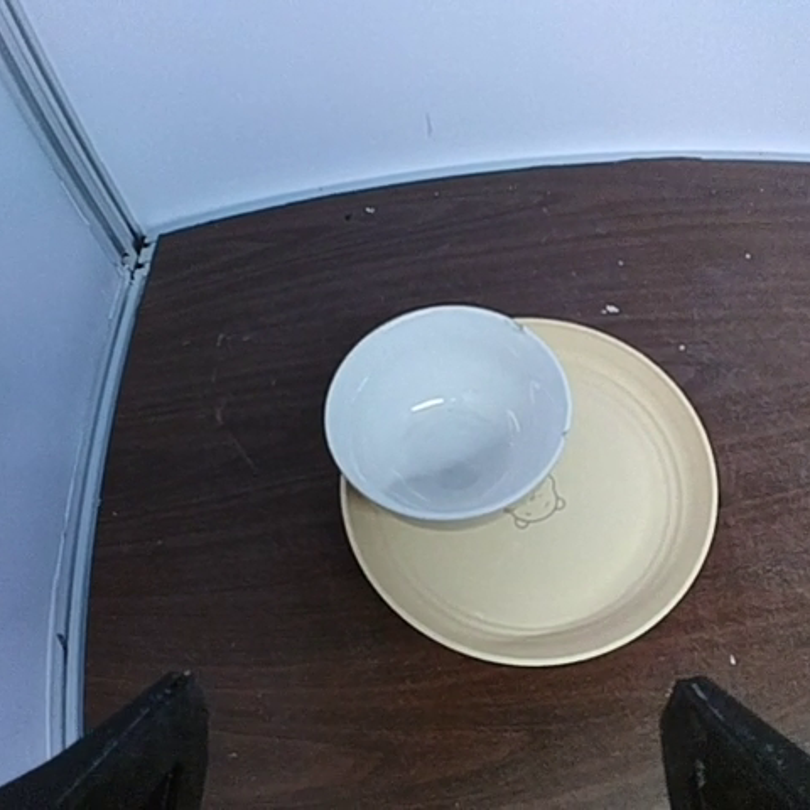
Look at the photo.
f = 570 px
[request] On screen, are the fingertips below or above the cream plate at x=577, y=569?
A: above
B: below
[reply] B: below
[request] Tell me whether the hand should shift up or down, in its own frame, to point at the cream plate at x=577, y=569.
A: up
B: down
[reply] B: down
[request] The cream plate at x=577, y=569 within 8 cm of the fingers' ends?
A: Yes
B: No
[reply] B: No
